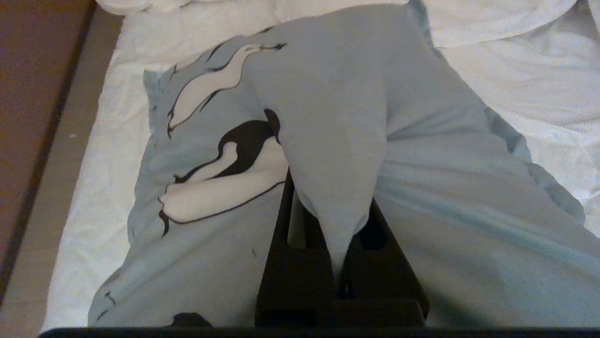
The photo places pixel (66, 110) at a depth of 5 feet.
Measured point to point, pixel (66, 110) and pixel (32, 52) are 1 foot apart.
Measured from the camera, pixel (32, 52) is 5 feet away.
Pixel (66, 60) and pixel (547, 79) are 7 feet apart.
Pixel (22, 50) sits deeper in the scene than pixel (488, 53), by 2 feet.
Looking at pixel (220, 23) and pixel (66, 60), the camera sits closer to pixel (220, 23).
